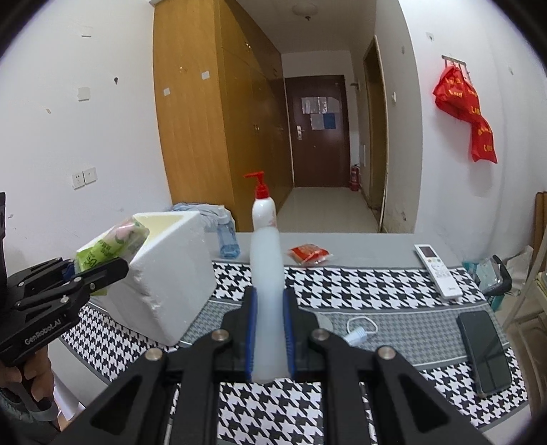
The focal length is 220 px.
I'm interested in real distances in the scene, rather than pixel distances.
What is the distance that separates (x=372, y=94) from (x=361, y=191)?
5.666ft

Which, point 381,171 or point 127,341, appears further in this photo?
point 381,171

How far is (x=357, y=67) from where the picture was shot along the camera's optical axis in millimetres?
2524

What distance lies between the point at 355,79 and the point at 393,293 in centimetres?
371.9

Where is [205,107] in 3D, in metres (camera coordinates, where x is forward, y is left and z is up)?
(1.352, 0.471, 0.820)

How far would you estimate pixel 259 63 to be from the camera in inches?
80.52

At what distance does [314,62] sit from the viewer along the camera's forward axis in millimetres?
3054

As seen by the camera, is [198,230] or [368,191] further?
[368,191]

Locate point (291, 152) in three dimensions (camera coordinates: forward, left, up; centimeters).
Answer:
(384.8, -33.3, 128.1)

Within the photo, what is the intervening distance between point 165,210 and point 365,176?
8.788 ft

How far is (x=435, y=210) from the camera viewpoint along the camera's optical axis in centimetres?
114.0

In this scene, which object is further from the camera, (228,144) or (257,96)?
(257,96)

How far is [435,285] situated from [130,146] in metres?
1.729

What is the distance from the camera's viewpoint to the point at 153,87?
1.339 meters

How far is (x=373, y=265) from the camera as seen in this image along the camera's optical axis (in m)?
0.433

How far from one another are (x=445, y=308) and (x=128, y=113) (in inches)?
72.63

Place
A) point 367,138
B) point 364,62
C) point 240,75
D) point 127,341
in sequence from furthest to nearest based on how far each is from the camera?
point 367,138
point 364,62
point 240,75
point 127,341

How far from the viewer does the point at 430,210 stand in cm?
115.3

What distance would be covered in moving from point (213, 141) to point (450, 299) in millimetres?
1554

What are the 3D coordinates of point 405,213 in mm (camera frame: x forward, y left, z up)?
(1423, -986, 84)

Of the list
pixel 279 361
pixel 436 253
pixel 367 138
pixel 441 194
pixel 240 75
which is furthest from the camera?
pixel 367 138

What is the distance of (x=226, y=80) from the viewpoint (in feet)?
4.428

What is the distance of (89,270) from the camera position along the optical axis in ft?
0.394
